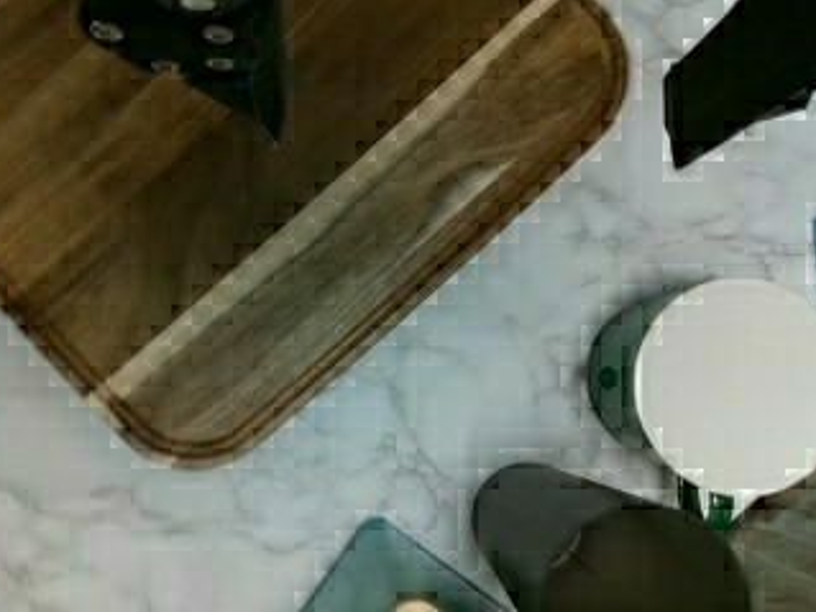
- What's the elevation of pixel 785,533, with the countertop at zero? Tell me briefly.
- Relative to the countertop, the height of pixel 785,533 is 3.4 cm.
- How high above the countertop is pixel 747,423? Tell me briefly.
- Relative to the countertop, the height of pixel 747,423 is 8.4 cm.
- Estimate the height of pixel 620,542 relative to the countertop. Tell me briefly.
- Pixel 620,542 is 7.4 cm above the countertop.
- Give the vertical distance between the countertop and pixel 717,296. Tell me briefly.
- Relative to the countertop, the height of pixel 717,296 is 8.3 cm.
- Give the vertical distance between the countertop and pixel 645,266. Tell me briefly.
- Relative to the countertop, the height of pixel 645,266 is 0.0 cm.
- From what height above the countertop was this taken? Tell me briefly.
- The lens's height over the countertop is 48.9 cm.
